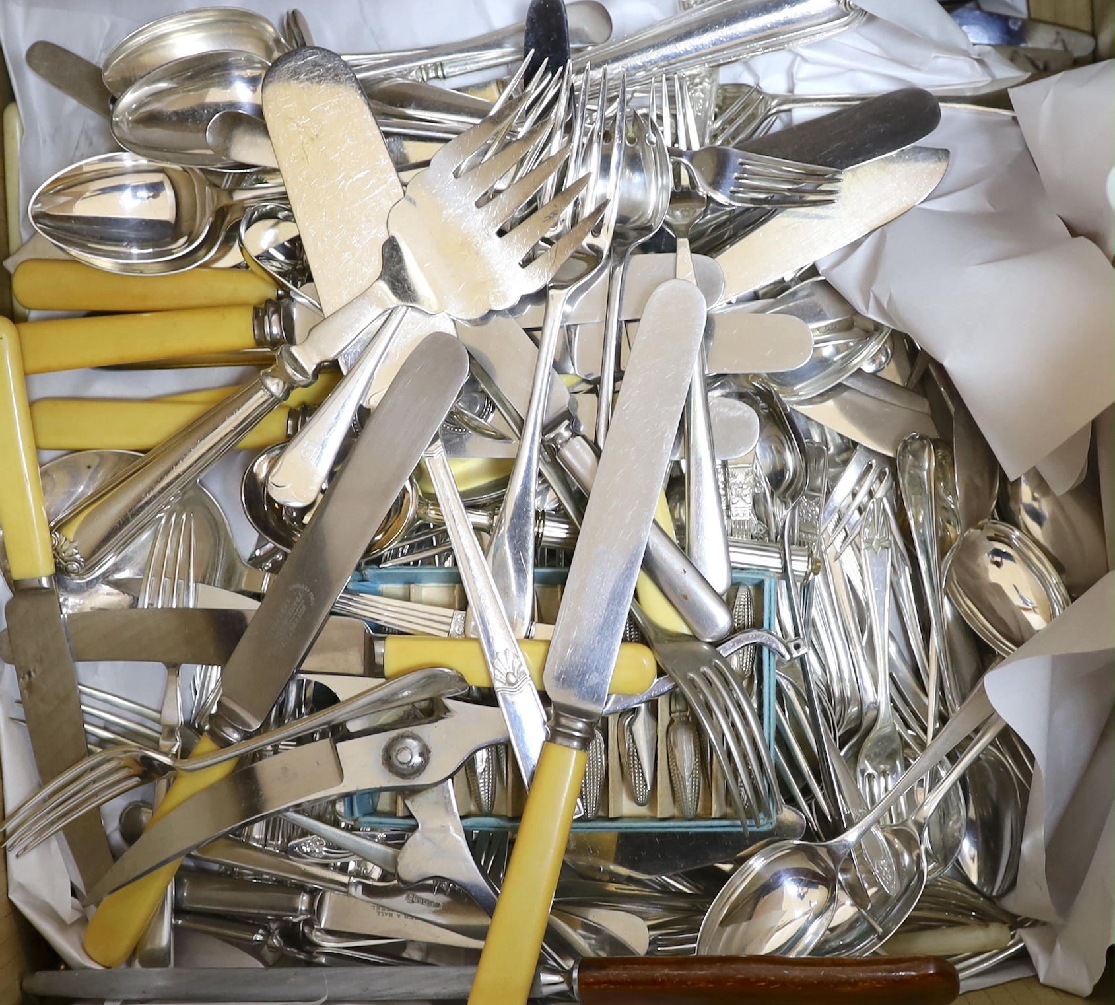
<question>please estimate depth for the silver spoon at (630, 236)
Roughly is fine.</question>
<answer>~47 cm</answer>
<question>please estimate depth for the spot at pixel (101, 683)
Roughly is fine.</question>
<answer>~48 cm</answer>
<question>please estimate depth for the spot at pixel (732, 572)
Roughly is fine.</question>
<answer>~46 cm</answer>
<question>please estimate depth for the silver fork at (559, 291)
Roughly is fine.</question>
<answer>~46 cm</answer>
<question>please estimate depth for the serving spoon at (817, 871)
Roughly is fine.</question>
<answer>~45 cm</answer>
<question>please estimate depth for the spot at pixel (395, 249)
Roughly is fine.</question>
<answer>~45 cm</answer>
